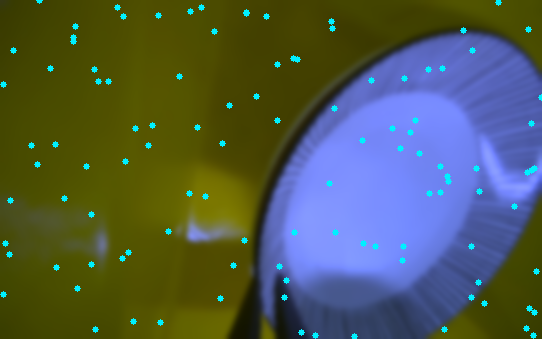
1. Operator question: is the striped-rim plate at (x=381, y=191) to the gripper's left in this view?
No
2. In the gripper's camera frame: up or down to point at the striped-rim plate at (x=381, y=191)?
Needs to go up.
